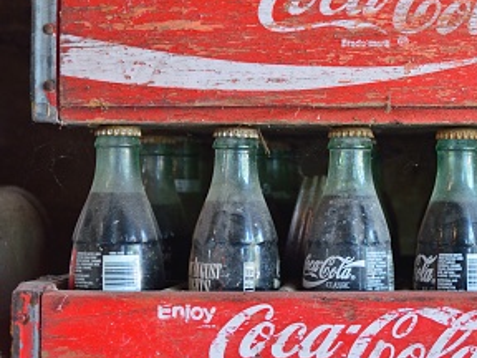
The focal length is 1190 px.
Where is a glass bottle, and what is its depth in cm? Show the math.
Pixel: (116, 222)
Edges: (116, 290), (118, 126)
Span in the image = sqrt((118 - 116)^2 + (290 - 126)^2) = 164 px
Actual span ≈ 10.3 cm
Distance = focal length * actual span / span in the image = 1190 * 10.3 / 164 = 74.7 cm
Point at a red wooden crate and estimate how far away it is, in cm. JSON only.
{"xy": [416, 35], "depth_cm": 72.5}
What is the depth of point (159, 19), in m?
0.722
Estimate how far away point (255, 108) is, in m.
0.725
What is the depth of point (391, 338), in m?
0.717
